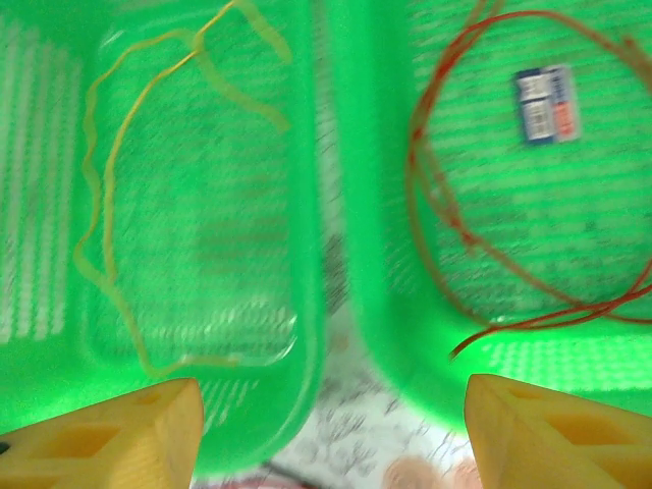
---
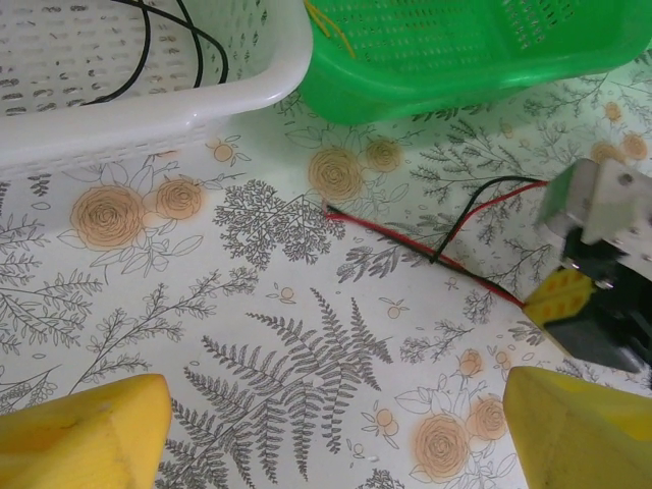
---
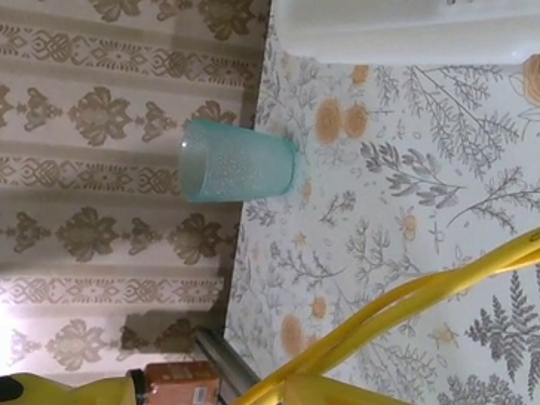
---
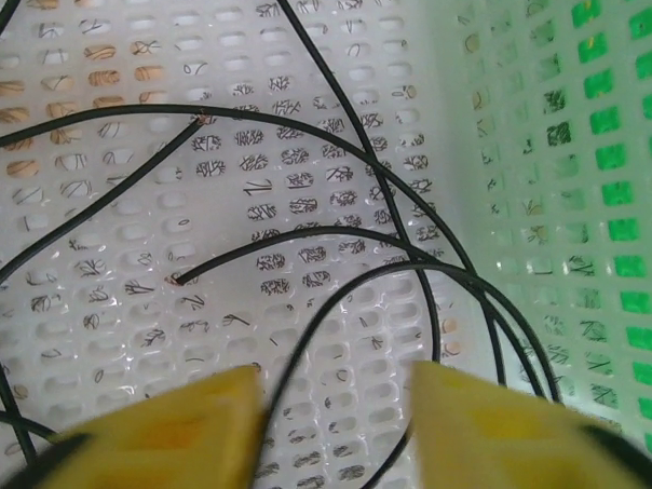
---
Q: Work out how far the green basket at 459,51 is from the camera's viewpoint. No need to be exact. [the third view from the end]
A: Around 33 cm.
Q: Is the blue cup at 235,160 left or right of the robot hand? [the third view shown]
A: Right.
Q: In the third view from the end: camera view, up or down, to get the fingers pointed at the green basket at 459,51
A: Up.
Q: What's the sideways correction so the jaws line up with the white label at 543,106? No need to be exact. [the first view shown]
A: Right: 15 cm.
